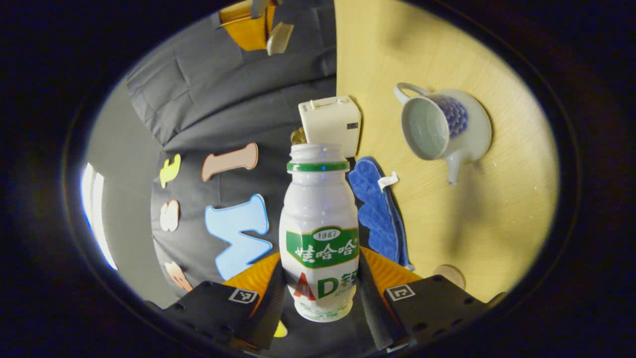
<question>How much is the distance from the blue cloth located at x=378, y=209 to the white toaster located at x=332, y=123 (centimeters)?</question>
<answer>26.1 cm.</answer>
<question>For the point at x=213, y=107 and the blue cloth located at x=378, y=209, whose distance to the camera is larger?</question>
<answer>The point at x=213, y=107.</answer>
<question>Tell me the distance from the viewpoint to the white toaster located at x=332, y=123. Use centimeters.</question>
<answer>37.9 cm.</answer>
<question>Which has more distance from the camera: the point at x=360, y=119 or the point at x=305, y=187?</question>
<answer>The point at x=360, y=119.</answer>
